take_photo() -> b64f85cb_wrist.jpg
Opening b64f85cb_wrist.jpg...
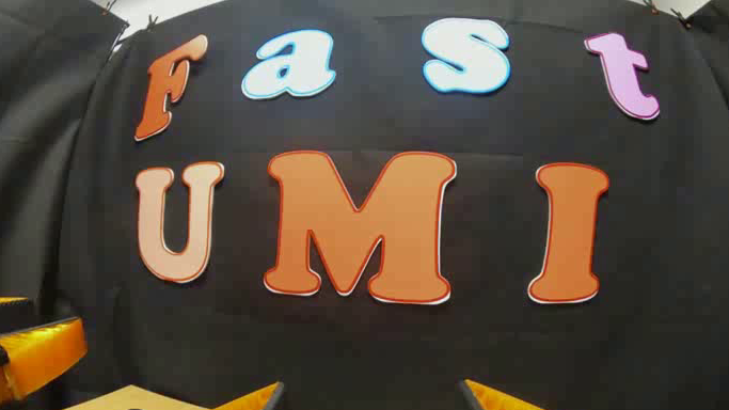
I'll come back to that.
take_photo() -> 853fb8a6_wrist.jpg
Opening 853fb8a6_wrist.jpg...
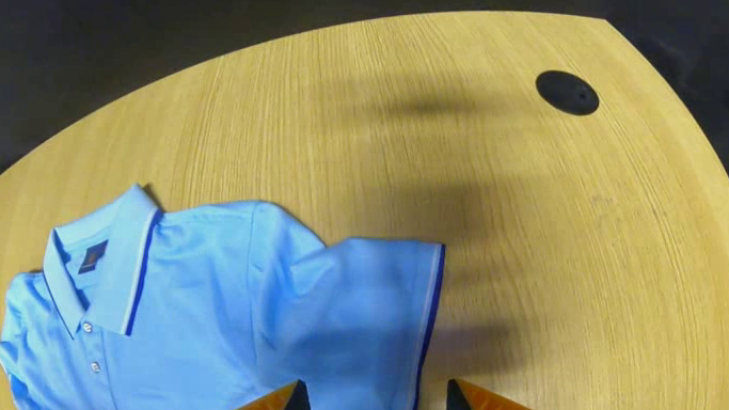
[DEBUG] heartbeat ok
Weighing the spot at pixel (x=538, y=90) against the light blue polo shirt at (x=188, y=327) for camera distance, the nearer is the light blue polo shirt at (x=188, y=327).
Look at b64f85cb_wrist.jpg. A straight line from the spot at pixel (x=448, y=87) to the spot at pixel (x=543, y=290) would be 49.8 centimeters long.
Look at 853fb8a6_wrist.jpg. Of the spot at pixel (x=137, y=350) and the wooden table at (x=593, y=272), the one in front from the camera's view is the wooden table at (x=593, y=272).
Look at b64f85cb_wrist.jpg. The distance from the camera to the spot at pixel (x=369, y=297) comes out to 61.0 centimeters.
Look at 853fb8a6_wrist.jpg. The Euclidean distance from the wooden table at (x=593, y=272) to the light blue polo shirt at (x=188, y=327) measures 24.7 centimeters.
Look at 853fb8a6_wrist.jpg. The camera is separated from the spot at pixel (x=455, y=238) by 18.2 centimeters.
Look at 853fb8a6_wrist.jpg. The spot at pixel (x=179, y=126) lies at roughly 26.0 centimeters from the camera.
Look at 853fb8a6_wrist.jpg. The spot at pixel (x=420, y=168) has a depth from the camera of 20.3 centimeters.
